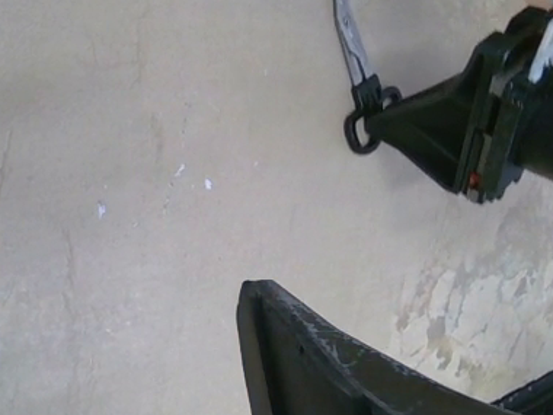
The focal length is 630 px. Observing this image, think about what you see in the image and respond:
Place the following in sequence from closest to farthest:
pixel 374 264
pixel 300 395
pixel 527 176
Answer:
pixel 300 395, pixel 374 264, pixel 527 176

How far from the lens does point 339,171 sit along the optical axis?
1.461ft

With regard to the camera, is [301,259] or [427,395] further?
[301,259]

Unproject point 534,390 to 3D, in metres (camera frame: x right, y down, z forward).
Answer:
(0.237, 0.172, 0.650)

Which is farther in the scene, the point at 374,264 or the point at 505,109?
the point at 374,264

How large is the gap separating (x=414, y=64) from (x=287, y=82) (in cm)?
13.0

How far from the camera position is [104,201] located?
0.323 m

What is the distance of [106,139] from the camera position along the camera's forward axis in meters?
0.321

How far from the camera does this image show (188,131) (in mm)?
356

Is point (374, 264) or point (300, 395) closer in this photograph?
point (300, 395)

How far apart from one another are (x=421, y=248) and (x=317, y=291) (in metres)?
0.114

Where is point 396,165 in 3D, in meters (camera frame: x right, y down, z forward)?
(0.085, -0.032, 0.487)

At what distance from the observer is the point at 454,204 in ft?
1.777

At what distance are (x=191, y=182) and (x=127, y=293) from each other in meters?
0.074

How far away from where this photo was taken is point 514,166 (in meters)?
0.386

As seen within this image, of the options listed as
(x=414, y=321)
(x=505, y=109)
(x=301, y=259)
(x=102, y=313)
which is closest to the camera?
(x=102, y=313)

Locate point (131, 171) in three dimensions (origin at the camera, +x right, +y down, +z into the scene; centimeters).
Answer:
(-7.9, -2.0, 33.3)

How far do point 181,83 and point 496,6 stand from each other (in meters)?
0.327

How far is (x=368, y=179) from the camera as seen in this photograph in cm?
46.7

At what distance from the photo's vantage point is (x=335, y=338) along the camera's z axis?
11.7 cm

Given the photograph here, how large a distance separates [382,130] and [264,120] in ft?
0.303

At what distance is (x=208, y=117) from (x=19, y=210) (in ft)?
0.412

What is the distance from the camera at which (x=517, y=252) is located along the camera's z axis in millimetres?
614
